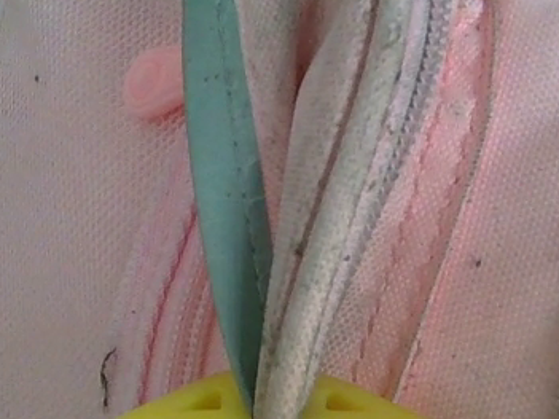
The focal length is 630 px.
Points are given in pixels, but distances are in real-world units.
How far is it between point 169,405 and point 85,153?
84 millimetres

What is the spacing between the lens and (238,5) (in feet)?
0.366

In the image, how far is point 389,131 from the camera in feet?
0.271

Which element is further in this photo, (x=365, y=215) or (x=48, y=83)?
(x=48, y=83)

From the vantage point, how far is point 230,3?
111 millimetres

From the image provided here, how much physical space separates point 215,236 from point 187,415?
26 mm

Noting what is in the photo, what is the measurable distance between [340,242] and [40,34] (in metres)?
0.114

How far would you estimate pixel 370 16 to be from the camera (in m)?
0.088

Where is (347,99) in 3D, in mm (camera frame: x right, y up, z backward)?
(9, 15, -85)

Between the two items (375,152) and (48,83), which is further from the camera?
(48,83)

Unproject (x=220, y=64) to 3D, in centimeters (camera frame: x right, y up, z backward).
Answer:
(-1.0, 2.5, -10.7)

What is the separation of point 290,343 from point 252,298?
0.041 feet

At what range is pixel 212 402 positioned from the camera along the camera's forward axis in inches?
3.24

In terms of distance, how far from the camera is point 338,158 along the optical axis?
0.082 metres

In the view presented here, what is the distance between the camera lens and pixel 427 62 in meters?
0.087

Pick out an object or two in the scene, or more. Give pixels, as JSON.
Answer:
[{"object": "backpack", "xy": [8, 271]}]

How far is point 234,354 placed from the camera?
3.31 inches
